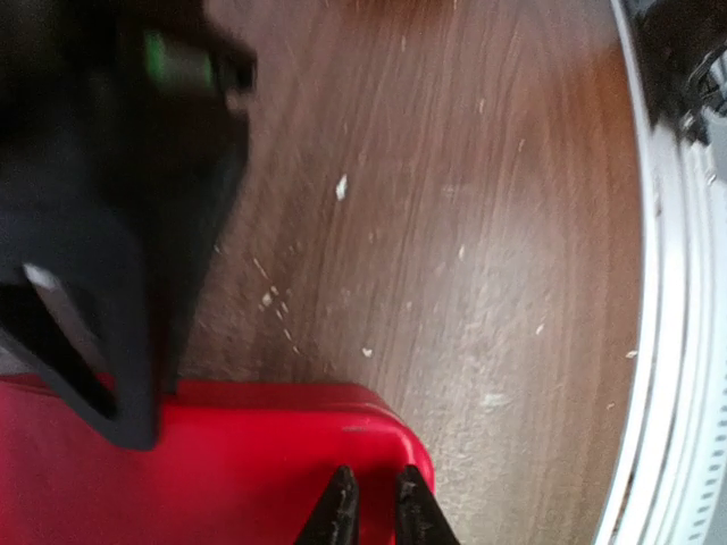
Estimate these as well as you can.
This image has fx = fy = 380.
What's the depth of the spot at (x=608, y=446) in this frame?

6.9 inches, roughly.

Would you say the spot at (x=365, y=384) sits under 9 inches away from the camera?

yep

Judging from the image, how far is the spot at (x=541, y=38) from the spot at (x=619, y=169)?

Estimated: 4.2 inches.

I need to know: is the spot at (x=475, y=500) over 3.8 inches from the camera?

yep

